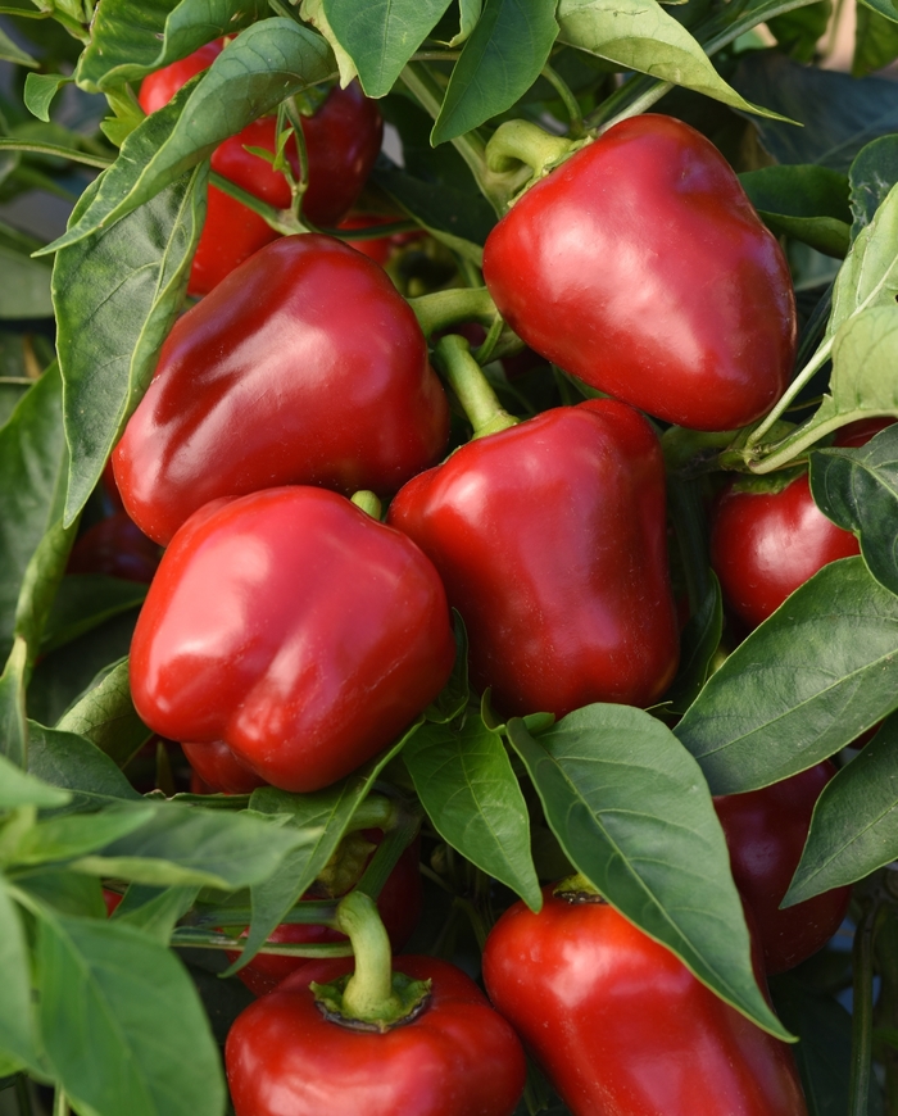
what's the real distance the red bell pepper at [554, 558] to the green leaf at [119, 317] 5 inches.
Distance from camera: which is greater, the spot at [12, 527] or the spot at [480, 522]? The spot at [12, 527].
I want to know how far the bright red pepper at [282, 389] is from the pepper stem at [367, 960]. 6 inches.
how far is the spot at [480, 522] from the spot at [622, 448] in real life 2 inches.
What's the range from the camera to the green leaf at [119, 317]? 18 inches.
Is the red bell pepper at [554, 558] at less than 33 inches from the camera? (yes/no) Yes.
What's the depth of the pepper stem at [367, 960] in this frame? 17 inches.
